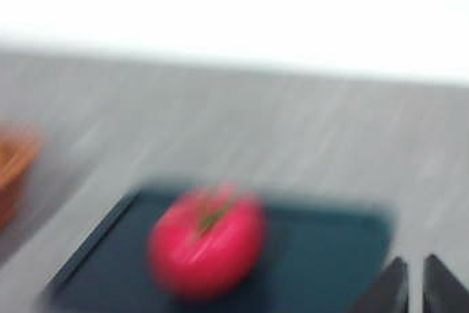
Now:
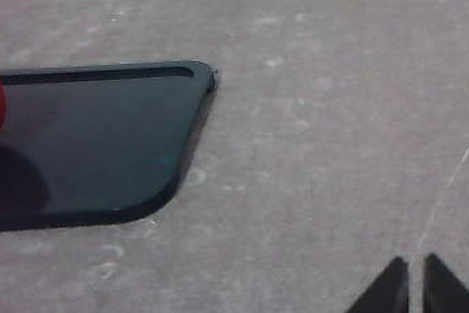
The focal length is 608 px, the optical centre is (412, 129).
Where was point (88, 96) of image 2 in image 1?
[308, 231]
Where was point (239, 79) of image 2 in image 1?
[411, 230]
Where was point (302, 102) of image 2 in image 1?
[455, 263]
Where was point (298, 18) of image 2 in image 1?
[458, 167]
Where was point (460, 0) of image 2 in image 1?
out of view
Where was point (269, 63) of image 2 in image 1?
[434, 215]
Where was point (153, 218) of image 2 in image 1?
out of view
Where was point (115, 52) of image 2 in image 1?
[325, 184]
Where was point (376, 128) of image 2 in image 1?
out of view
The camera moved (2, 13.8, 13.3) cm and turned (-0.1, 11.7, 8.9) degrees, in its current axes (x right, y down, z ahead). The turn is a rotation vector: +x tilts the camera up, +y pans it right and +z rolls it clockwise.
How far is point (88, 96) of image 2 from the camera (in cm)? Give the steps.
Match in image 1: (308, 231)
Lens distortion: small
With the camera's turn undone = (308, 231) rotated by (0.1, -11.7, -8.9) degrees = (193, 261)
Shift in y = 261 − 96 = 165 px
Pixels from centre = 261 − 129 = 132 px
Depth = (focal length × move down − pixels from centre × move ahead) ÷ shift = (608 × 13.8 − 132 × 13.3) ÷ 165 = (8390.4 − 1755.6) ÷ 165 = 6634.8 ÷ 165 = 40.2 cm
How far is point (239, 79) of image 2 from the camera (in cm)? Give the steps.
Match in image 1: (411, 230)
Lens distortion: small
With the camera's turn undone = (411, 230) rotated by (0.1, -11.7, -8.9) degrees = (302, 239)
Shift in y = 239 − 79 = 160 px
Pixels from centre = 239 − 129 = 110 px
Depth = (focal length × move down − pixels from centre × move ahead) ÷ shift = (608 × 13.8 − 110 × 13.3) ÷ 160 = (8390.4 − 1463) ÷ 160 = 6927.4 ÷ 160 = 43.3 cm
